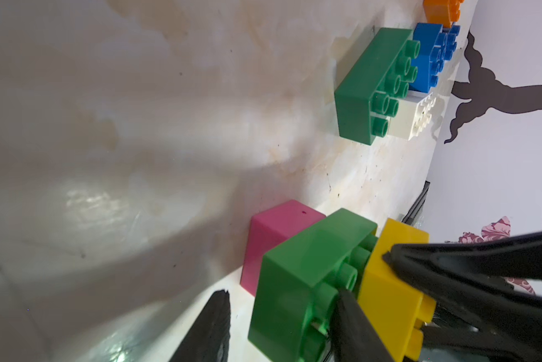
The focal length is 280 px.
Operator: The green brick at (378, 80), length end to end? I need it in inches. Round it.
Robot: About 3 inches
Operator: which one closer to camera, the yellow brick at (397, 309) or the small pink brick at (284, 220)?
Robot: The yellow brick
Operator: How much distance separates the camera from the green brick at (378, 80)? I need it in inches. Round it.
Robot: About 5 inches
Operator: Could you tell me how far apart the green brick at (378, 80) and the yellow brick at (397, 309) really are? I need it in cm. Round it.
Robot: About 9 centimetres
